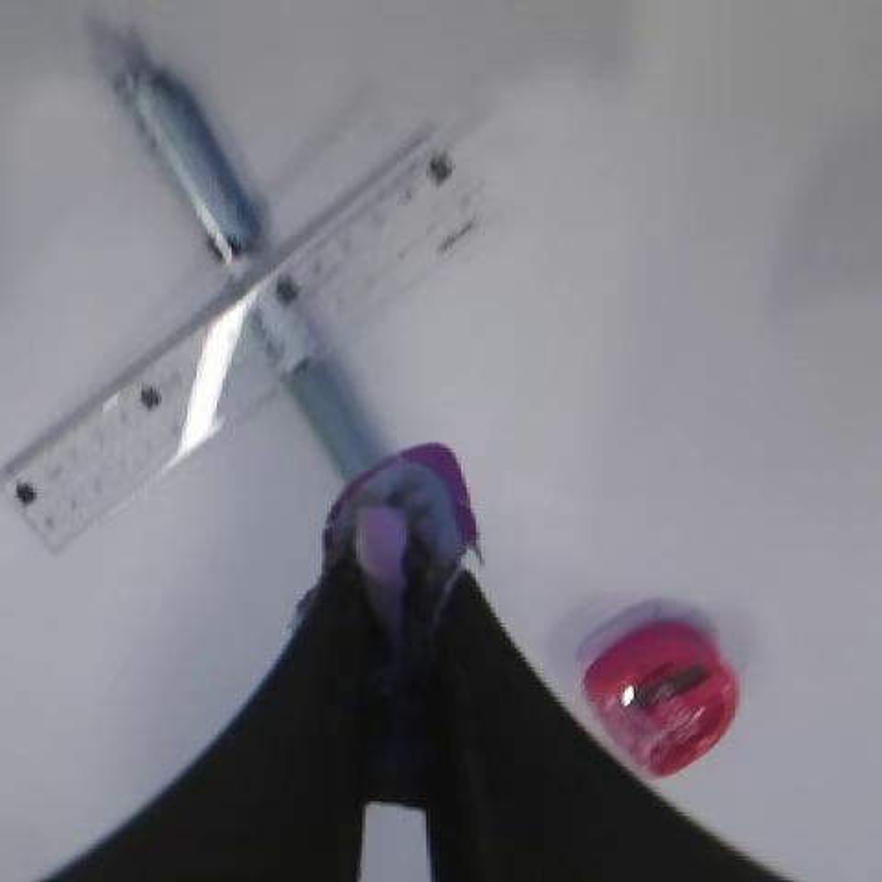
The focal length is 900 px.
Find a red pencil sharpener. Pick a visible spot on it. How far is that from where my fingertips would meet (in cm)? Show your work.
Where the fingertips would meet: pixel (391, 595), depth ≈ 12.1 cm
Red pencil sharpener: pixel (664, 689), depth ≈ 26.5 cm
Ahead = object depth - fingertip depth = 26.5 - 12.1 = 14.4 cm
Right of the fingertips ≈ 7.8 cm
Down from the fingertips ≈ 5.7 cm
Distance = √(ahead² + right² + down²) = √(14.4² + 7.8² + 5.7²) = 17.3 cm
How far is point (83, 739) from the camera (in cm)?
28.9
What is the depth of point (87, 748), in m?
0.290
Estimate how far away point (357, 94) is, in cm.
23.7
